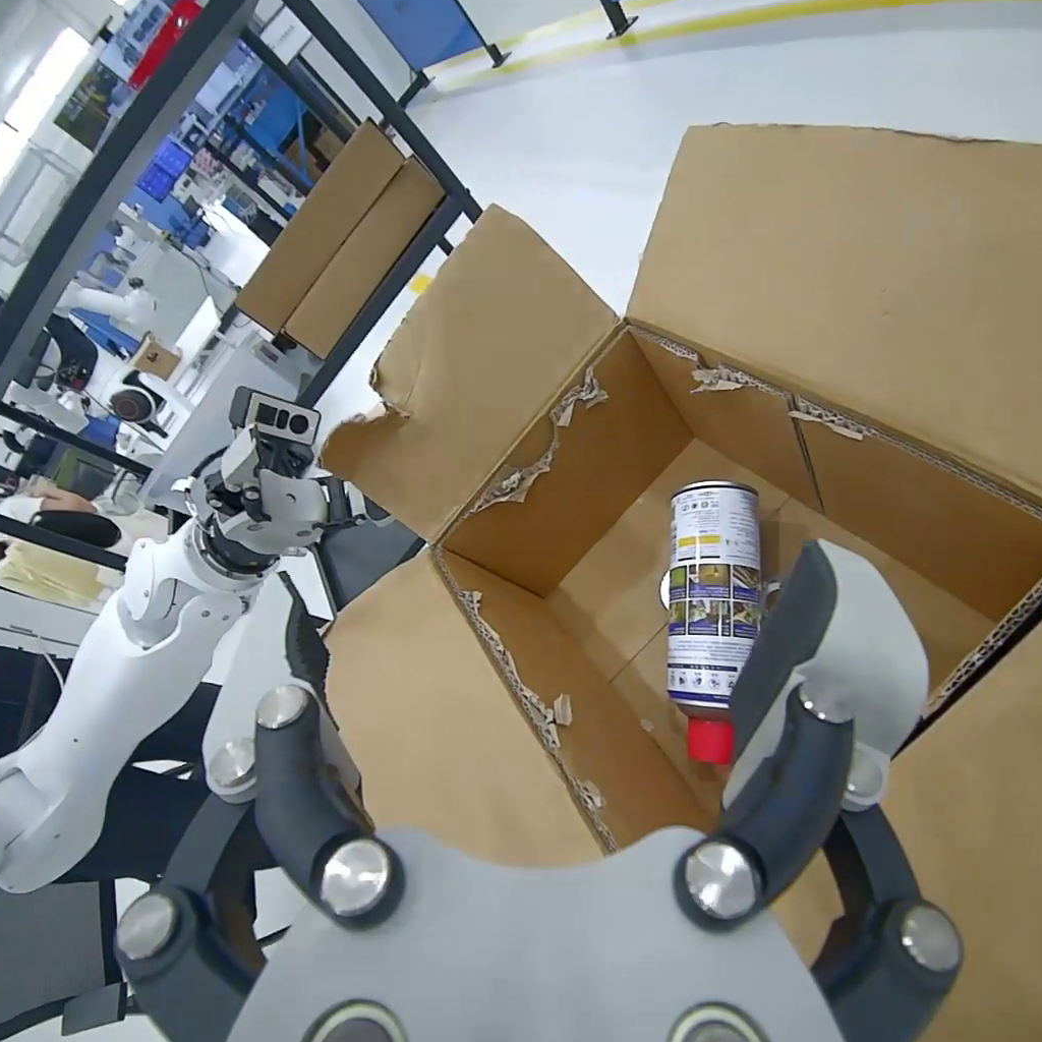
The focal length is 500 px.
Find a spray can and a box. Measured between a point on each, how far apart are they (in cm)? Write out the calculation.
Spray can: pixel (715, 568), depth ≈ 32.9 cm
Box: pixel (412, 195), depth ≈ 64.8 cm
Offset across the image ≈ 56.0 cm
Depth offset = 64.8 − 32.9 = 31.9 cm
Distance = √(offset across the image² + depth offset²) = √(56.0² + 31.9²) = 64.4 cm
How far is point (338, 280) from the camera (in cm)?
65.0
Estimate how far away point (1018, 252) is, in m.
0.195
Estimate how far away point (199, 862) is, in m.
0.067
